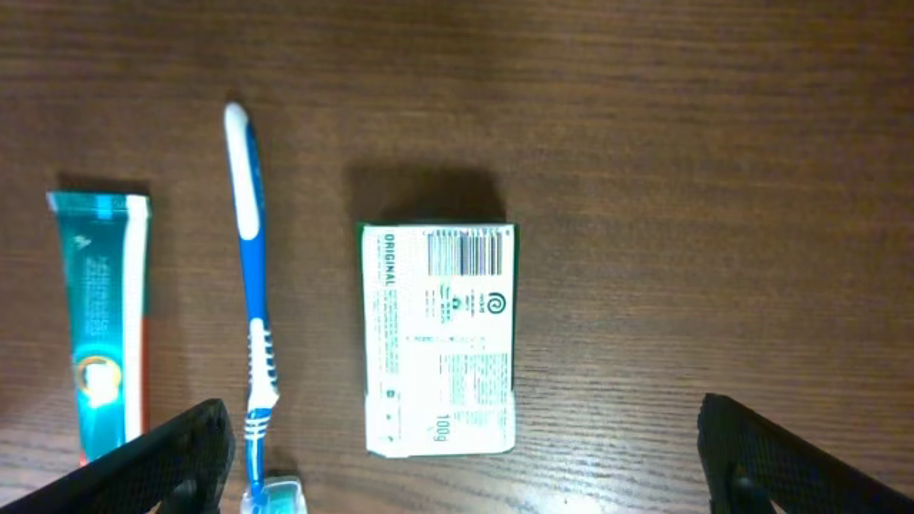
Operator: Hit the toothpaste from its right side, as seen in the image: would it move toward the picture's middle?
Robot: No.
Operator: Which sits closer to the frame's left border: the toothpaste or the packet near x=437, y=339?
Robot: The toothpaste.
